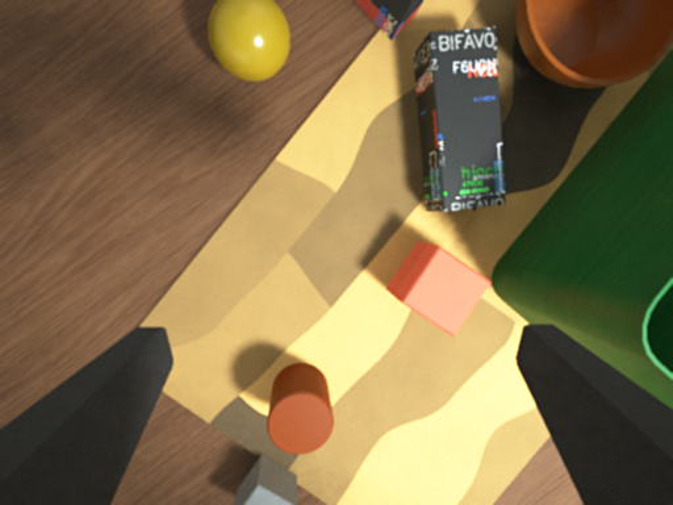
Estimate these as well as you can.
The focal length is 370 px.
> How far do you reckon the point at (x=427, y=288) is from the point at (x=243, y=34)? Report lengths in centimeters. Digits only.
16.0
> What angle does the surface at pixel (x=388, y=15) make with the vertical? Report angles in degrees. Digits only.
0
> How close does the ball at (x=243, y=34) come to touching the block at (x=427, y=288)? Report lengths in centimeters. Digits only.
13.0
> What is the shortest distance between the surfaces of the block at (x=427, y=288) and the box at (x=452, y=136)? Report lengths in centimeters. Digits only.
1.9
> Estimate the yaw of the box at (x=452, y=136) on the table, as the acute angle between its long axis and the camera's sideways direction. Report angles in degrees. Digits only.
84
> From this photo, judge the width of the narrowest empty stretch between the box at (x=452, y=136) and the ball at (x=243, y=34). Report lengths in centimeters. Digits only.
7.5
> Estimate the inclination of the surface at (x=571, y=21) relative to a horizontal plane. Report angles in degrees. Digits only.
0
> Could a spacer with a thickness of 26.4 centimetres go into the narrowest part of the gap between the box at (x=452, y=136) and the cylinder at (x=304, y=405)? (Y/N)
N
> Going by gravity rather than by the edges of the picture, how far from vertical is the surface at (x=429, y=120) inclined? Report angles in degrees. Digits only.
0
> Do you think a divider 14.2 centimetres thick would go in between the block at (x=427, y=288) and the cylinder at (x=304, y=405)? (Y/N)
N
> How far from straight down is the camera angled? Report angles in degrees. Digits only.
8
